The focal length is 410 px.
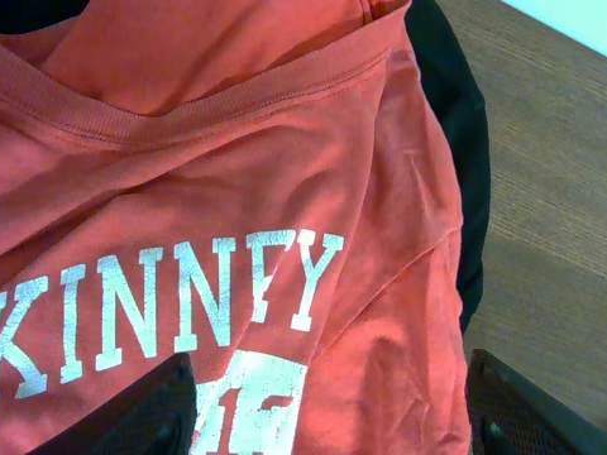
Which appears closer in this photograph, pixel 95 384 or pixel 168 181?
pixel 95 384

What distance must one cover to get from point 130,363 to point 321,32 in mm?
166

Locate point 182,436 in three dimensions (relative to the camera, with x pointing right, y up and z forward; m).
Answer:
(-0.026, -0.045, 0.089)

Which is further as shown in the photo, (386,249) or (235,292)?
(386,249)

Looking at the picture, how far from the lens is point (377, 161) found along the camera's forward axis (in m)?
0.195

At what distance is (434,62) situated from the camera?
0.232 metres

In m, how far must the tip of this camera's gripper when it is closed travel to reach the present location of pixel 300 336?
0.075

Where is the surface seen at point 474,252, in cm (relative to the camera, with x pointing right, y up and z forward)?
(9.4, -1.4, 21.9)

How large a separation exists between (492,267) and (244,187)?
155 millimetres

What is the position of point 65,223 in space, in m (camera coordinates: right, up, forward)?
(-0.093, 0.002, 0.167)

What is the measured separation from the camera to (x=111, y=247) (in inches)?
6.38

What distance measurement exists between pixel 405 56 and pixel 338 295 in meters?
0.129

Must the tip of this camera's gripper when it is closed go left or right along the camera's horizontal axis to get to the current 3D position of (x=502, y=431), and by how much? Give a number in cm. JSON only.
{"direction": "right", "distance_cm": 3.2}

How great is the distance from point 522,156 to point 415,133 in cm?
9.5

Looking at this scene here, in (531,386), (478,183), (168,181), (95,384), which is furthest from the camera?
(478,183)

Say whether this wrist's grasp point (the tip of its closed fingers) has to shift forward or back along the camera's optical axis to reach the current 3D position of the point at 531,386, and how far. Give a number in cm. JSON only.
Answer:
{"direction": "back", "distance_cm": 2.4}

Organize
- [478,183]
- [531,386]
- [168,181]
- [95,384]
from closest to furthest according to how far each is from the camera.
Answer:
[531,386] → [95,384] → [168,181] → [478,183]

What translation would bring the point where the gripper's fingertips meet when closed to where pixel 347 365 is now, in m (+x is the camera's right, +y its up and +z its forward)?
(0.015, -0.031, 0.097)

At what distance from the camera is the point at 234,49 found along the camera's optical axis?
187mm

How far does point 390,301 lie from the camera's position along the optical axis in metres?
0.194

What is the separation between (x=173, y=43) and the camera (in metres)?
0.184

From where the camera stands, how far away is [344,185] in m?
0.180

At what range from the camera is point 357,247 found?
0.194m

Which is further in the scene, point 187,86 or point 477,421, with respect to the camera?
point 187,86

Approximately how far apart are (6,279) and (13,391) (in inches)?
1.60

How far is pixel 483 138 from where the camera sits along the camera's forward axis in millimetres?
233

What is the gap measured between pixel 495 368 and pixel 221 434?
12.2 centimetres
